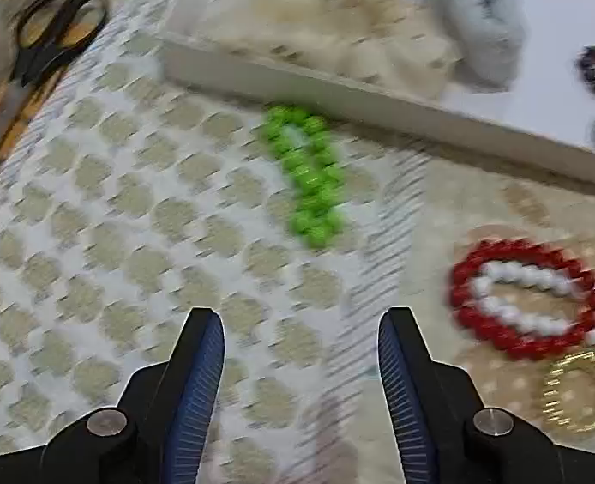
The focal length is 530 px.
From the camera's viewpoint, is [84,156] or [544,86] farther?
[544,86]

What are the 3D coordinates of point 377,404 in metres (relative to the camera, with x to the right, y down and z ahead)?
(0.032, 0.065, 0.203)

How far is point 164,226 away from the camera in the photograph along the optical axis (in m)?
0.227

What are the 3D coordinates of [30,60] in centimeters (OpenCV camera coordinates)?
(-14.9, -9.7, 25.3)

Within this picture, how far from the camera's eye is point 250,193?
237mm

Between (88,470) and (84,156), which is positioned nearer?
(88,470)

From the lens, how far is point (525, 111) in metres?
0.262

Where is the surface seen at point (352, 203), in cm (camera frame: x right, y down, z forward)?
(2.5, -1.7, 23.8)

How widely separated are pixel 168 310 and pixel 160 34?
126 mm

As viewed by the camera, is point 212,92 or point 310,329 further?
point 212,92

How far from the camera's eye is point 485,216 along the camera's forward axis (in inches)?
9.39

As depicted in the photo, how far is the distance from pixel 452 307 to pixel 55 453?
182mm

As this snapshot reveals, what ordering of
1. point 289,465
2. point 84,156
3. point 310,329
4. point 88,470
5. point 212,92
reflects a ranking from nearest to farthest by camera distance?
point 88,470 → point 289,465 → point 310,329 → point 84,156 → point 212,92

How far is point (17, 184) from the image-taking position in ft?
0.746

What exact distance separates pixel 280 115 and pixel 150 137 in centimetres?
6.4

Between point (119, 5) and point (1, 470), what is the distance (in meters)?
0.281

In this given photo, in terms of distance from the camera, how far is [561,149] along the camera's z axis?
0.736 ft

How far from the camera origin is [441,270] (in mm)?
227

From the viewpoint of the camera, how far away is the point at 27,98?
0.811 feet

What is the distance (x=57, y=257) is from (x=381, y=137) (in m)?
0.163

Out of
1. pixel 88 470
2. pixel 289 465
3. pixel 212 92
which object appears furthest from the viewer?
pixel 212 92

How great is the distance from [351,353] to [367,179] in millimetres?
82

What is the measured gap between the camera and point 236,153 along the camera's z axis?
24.3cm
